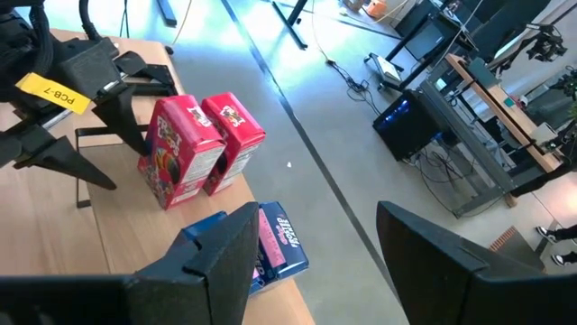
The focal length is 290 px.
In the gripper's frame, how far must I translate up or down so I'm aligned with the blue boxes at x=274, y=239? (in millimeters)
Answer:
Move 103mm down.
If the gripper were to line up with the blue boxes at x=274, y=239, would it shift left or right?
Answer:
Pretty sure it's left.
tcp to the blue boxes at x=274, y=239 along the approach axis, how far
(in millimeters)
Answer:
Looks like 129mm.
